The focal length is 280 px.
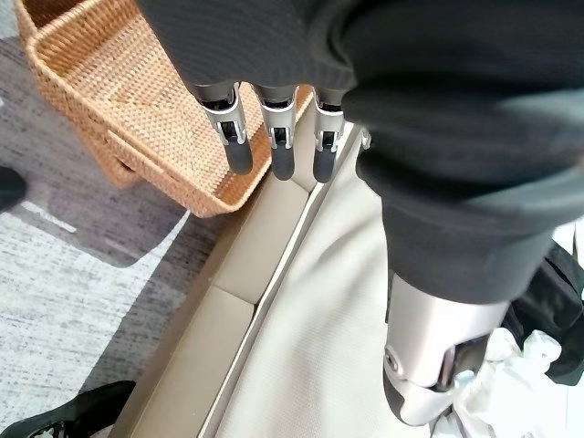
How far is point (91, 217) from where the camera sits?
494 millimetres

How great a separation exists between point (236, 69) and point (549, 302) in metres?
0.46

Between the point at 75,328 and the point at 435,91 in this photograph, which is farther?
the point at 75,328

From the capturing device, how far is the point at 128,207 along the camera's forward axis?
0.53m

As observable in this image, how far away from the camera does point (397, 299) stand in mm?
74

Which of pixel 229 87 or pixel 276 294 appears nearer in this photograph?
pixel 229 87

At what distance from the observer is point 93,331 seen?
487 millimetres

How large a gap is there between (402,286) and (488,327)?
0.81 inches

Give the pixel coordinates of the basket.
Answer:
(119, 99)

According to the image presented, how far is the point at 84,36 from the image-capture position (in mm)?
353

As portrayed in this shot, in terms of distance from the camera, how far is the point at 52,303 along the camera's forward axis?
0.46m

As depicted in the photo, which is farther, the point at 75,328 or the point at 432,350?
the point at 75,328

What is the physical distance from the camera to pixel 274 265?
17.64 inches

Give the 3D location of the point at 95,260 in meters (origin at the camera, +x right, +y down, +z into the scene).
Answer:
(-0.365, 0.049, 0.494)

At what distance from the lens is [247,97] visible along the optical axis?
1.792 feet

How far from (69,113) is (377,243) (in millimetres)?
436

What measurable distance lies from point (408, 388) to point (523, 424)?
0.39 metres

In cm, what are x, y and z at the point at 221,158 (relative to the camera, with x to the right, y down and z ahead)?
(-14.9, -13.4, 51.1)
